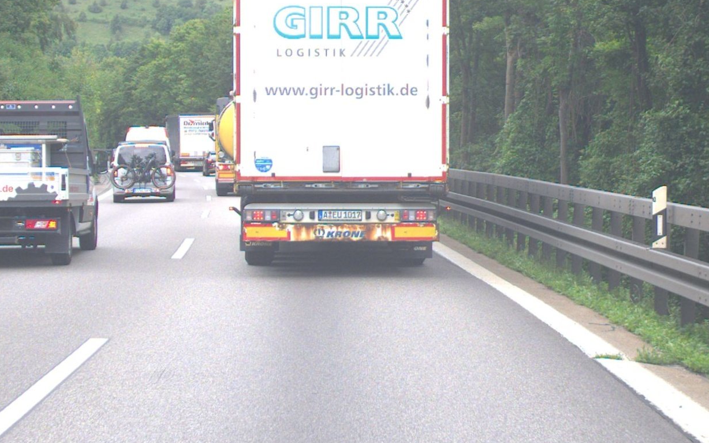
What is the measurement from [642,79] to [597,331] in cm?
3337

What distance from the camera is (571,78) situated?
46.3 m

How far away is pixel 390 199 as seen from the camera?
86.8 feet

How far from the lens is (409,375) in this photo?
535 inches

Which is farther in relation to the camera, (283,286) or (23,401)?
(283,286)

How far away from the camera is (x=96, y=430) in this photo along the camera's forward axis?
10.8m

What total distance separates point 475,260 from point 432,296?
587 cm

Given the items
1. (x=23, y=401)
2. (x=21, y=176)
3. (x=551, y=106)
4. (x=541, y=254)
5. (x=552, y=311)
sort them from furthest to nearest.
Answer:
(x=551, y=106) > (x=541, y=254) > (x=21, y=176) > (x=552, y=311) > (x=23, y=401)

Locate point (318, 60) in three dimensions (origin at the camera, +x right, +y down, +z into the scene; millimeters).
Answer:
(-413, -1832, 22607)

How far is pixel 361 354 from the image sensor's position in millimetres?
14882

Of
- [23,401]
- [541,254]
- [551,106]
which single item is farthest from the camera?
[551,106]

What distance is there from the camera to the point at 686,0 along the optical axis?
3860cm

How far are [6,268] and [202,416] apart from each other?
1348 centimetres

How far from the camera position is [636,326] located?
18.0m

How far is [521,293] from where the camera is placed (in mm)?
21180

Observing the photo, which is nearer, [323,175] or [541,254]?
[323,175]

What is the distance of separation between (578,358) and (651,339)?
220 centimetres

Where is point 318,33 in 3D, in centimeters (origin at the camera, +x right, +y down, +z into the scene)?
(-41, -213, 2260)

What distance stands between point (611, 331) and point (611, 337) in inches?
24.7

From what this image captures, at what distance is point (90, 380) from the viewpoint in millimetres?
13145

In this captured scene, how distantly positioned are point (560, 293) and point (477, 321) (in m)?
4.06

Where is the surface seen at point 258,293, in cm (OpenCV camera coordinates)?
(-101, 75, 2087)

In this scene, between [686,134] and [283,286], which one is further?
[686,134]
